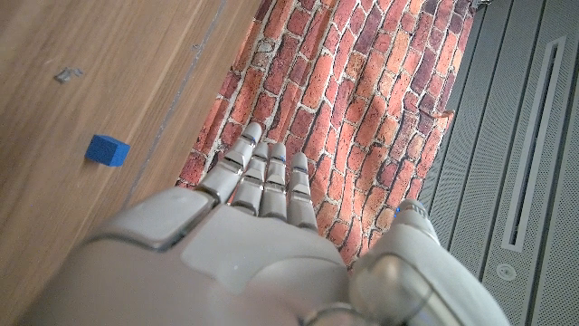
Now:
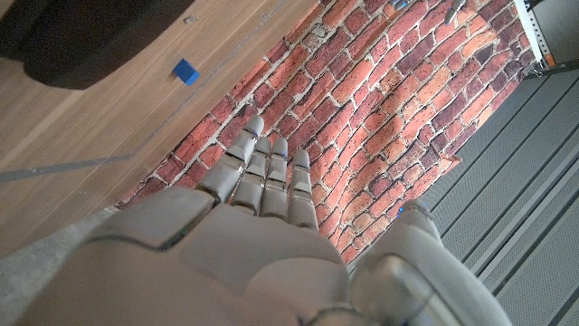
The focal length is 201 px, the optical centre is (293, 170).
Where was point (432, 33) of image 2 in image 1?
[376, 5]
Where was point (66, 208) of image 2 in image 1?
out of view
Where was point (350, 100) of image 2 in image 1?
[324, 101]
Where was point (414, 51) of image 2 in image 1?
[366, 27]
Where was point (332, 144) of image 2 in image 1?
[323, 153]
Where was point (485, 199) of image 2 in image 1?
[486, 139]
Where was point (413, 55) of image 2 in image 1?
[367, 32]
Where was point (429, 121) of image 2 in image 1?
[408, 88]
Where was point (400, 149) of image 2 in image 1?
[393, 128]
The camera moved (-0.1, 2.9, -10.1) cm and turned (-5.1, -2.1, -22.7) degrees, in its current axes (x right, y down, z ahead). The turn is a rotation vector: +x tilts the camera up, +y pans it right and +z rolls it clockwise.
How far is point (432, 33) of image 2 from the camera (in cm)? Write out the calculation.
Same point in image 1: (376, 5)
Lens distortion: small, but non-square pixels can throw off triangulation
Depth ≈ 82.4 cm
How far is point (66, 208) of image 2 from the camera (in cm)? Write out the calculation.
Same point in image 1: out of view, so can't triangulate
Depth ≈ 40.4 cm
